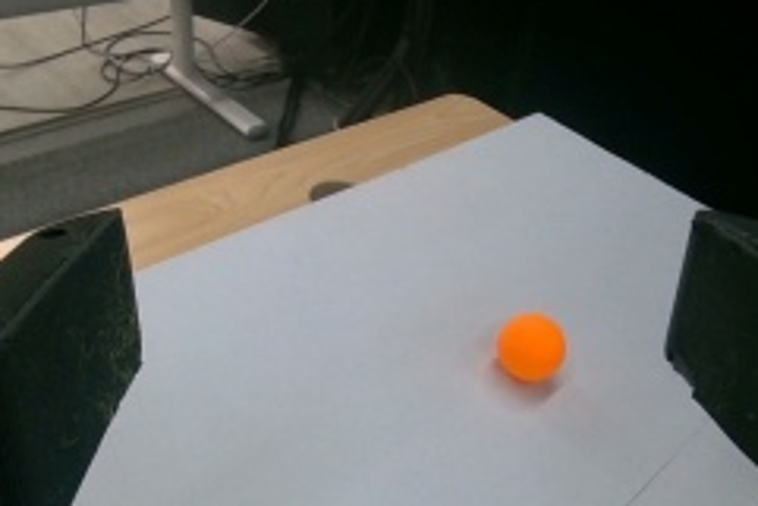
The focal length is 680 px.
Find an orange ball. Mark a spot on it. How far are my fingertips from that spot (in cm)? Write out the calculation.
Where the fingertips would meet: pixel (391, 278), depth ≈ 10.8 cm
Orange ball: pixel (529, 347), depth ≈ 38.9 cm
Ahead = object depth - fingertip depth = 38.9 - 10.8 = 28.1 cm
Right of the fingertips ≈ 9.1 cm
Down from the fingertips ≈ 2.7 cm
Distance = √(ahead² + right² + down²) = √(28.1² + 9.1² + 2.7²) = 29.7 cm
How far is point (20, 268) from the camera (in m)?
0.082
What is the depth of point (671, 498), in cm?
36.6
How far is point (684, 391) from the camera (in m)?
0.427
